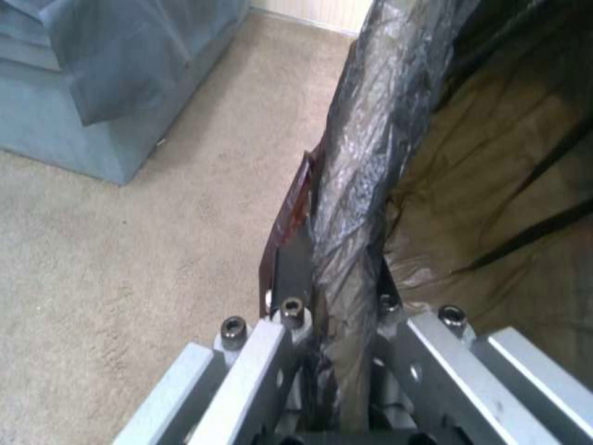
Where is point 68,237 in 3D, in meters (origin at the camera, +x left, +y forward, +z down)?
(0.346, 0.454, 0.012)

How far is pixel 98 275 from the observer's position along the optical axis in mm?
428

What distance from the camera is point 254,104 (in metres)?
0.70

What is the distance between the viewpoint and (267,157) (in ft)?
2.00

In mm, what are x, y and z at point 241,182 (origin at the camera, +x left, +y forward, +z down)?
(102, 566, -62)

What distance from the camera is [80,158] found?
0.50m

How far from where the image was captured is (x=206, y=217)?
512mm

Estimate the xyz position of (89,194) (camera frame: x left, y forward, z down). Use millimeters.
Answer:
(348, 504, -40)

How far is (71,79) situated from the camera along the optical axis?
1.090ft

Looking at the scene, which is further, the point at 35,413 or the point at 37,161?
the point at 37,161

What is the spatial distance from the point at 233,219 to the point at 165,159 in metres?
0.18

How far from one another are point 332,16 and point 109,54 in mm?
852

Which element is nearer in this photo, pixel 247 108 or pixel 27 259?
pixel 27 259

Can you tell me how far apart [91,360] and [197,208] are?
0.744 ft

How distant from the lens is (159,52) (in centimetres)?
42.3

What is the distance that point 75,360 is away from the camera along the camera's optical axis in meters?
0.36

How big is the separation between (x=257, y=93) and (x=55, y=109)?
16.31 inches

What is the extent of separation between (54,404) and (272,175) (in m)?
0.41

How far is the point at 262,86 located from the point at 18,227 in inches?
20.58

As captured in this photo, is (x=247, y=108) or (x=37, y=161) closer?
(x=37, y=161)

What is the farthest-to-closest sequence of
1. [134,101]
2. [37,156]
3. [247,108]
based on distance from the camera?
[247,108] > [37,156] > [134,101]

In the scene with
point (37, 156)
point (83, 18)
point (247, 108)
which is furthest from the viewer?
point (247, 108)

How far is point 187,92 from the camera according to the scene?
669 mm
